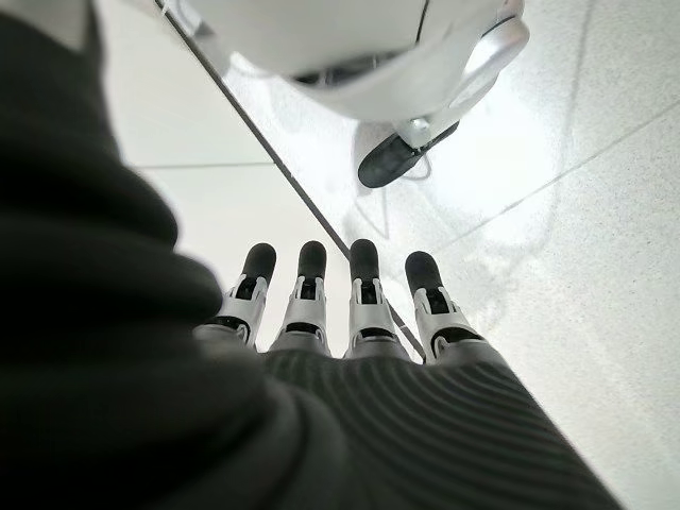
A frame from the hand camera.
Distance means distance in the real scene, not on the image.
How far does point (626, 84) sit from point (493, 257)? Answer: ~29cm
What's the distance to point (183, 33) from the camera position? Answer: I'd say 58cm.
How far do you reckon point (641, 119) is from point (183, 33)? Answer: 74cm
